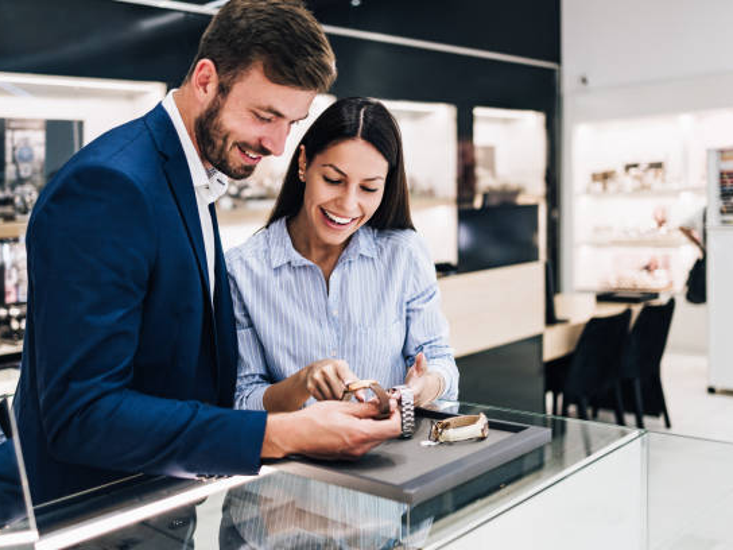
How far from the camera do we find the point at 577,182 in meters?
8.37

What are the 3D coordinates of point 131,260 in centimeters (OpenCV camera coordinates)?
(-29, -2, 97)

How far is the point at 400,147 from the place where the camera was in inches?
68.3

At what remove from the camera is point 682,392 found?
20.5 ft

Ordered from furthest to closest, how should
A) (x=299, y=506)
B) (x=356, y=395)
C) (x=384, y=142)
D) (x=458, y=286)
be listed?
(x=458, y=286) > (x=384, y=142) > (x=356, y=395) > (x=299, y=506)

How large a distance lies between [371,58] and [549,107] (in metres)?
3.30

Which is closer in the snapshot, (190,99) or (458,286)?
(190,99)

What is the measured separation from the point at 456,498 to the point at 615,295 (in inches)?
208

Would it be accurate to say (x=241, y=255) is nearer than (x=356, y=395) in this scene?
No

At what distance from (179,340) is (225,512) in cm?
25

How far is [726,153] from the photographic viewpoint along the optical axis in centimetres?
612

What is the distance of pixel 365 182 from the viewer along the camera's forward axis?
165 centimetres

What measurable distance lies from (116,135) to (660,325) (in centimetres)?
452

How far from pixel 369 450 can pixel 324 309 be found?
0.61m

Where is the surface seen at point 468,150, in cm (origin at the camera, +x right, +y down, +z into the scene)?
(86, -106, 666)

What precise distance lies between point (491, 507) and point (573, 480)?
0.21 metres

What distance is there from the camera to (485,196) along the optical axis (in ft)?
22.0

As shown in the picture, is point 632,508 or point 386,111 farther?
point 386,111

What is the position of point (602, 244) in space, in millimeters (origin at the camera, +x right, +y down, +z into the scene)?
(2515, -323, 8349)

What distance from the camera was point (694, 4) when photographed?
7.41 meters

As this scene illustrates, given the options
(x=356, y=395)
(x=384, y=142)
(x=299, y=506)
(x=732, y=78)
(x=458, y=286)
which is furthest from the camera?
(x=732, y=78)

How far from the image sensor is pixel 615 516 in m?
1.28

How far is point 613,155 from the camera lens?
8506 millimetres
